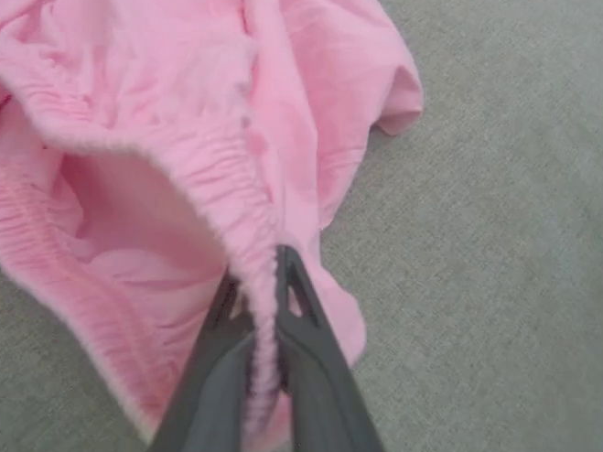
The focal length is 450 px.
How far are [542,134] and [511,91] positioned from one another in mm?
32

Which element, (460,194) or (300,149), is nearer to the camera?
(300,149)

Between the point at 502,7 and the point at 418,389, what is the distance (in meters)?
0.28

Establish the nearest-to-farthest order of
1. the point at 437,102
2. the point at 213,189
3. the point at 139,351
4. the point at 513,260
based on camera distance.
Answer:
the point at 213,189 < the point at 139,351 < the point at 513,260 < the point at 437,102

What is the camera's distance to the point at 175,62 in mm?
155

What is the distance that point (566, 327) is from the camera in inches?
9.35

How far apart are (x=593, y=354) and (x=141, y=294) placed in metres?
0.23

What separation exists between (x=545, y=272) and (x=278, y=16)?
0.19 metres

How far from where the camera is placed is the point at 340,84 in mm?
203

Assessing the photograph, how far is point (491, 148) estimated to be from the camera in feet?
0.86

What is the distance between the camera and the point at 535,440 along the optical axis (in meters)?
0.21

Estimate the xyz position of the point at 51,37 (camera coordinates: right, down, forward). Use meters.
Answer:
(-0.094, -0.072, 0.157)

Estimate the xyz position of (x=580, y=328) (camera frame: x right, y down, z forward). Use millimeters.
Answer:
(141, 52, 241)

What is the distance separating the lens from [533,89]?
0.987 ft

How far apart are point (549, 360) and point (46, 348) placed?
222 millimetres

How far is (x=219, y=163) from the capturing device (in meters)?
0.11

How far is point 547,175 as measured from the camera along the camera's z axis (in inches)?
10.70

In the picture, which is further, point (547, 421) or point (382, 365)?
point (547, 421)

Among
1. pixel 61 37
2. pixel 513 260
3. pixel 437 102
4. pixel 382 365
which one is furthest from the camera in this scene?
pixel 437 102

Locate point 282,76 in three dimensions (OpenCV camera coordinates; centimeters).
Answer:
(-0.8, -6.1, 18.2)

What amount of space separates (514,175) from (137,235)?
0.21 m

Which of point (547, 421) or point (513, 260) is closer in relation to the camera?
point (547, 421)

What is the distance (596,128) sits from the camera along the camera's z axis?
30.6 cm
